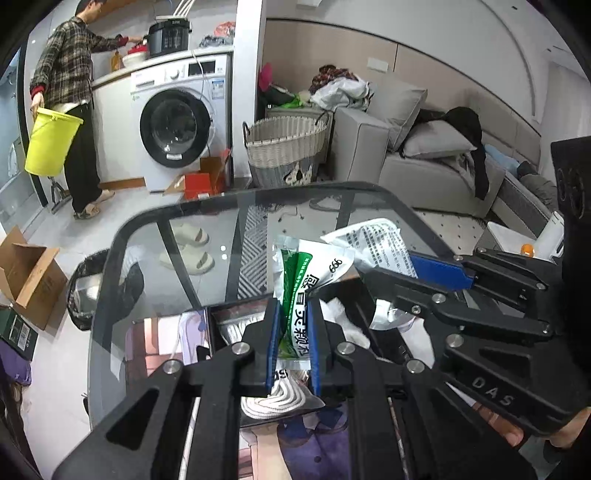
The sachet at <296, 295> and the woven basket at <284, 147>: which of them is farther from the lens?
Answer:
The woven basket
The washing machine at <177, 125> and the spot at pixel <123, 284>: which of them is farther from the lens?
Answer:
The washing machine at <177, 125>
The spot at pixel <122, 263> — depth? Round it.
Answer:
Approximately 34 centimeters
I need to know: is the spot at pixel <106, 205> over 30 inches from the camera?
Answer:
Yes
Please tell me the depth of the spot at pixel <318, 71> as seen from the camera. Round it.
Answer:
Approximately 131 centimeters
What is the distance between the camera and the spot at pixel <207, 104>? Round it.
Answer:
Approximately 96 centimeters
